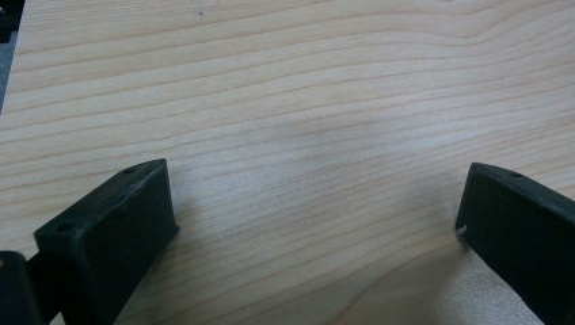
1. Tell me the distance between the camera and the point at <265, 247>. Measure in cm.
Estimated at 9 cm.
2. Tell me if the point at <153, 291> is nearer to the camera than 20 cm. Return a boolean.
true
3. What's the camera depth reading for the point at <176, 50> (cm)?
Looks like 13 cm.
